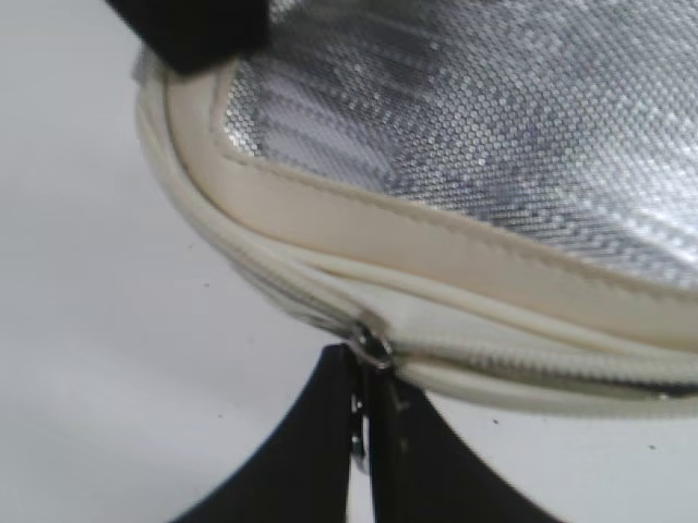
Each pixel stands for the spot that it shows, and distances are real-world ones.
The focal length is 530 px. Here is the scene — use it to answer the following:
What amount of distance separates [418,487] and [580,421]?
17.4 centimetres

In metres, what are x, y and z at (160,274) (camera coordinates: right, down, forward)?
(-0.098, 0.016, 0.281)

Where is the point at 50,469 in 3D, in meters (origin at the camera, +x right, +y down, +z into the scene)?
(-0.167, 0.127, 0.303)

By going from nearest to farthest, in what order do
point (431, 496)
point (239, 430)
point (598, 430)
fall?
point (431, 496) < point (598, 430) < point (239, 430)

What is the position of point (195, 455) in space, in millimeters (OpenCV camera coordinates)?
(-78, 108, 274)

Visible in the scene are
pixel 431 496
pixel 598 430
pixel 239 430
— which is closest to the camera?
pixel 431 496

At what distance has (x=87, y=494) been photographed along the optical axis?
29.5 cm

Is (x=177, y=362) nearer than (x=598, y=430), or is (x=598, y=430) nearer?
(x=598, y=430)

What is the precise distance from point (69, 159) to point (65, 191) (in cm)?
1.8

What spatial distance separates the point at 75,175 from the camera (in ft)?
0.98

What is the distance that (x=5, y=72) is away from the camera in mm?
315

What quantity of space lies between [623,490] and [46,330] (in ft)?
0.97

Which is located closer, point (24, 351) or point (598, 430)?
point (598, 430)

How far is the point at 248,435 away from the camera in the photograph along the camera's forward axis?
26.5 cm

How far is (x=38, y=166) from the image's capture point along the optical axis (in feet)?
1.01

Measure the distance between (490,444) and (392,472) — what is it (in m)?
0.17

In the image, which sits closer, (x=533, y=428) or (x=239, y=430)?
(x=533, y=428)

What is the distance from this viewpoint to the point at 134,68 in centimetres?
27.8

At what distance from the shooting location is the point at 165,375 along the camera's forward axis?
0.28m

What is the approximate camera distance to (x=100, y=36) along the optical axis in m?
0.29

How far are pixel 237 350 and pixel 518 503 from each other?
21.7 cm

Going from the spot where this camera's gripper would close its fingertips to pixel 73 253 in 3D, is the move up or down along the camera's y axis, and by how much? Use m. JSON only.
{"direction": "up", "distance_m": 0.030}

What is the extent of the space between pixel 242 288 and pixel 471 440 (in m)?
0.13

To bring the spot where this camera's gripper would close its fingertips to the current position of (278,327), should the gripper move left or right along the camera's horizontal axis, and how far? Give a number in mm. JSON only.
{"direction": "left", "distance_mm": 37}

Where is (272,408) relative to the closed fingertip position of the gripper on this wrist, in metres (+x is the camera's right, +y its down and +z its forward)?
(-0.040, 0.045, 0.141)

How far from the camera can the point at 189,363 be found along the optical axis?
27.6cm

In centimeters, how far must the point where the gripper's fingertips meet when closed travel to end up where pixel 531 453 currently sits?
13.7
